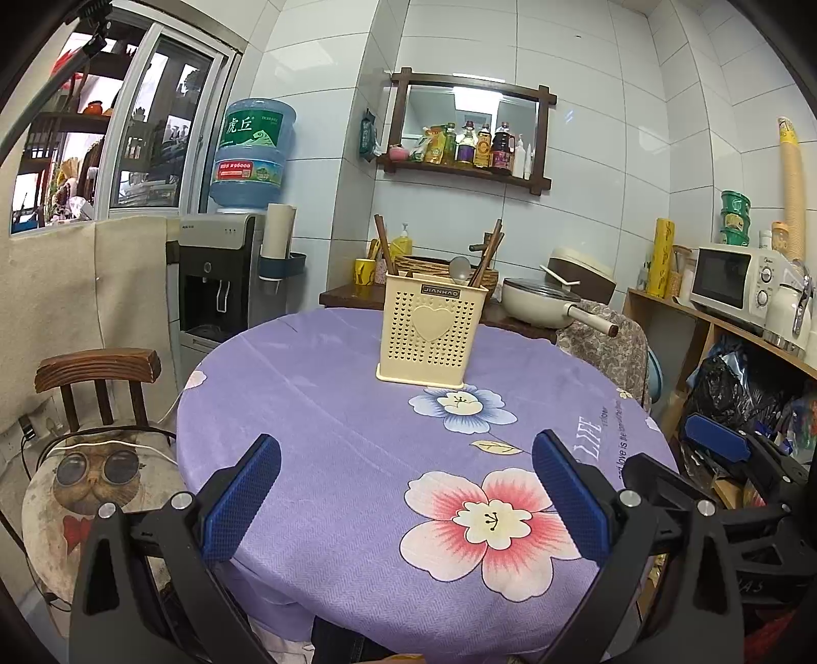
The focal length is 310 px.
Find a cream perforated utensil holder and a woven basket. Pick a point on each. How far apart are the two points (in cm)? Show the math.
Cream perforated utensil holder: at (429, 314), depth ~ 42.5 cm
Woven basket: at (429, 266), depth ~ 96.7 cm
Gap across the image ~ 21.0 cm
Depth gap = 96.7 - 42.5 = 54.2 cm
Distance = sqrt(gap across the image**2 + depth gap**2) = sqrt(21.0**2 + 54.2**2) = 58.1 cm
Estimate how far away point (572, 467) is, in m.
0.082
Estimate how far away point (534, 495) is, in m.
0.258
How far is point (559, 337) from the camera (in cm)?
93.0
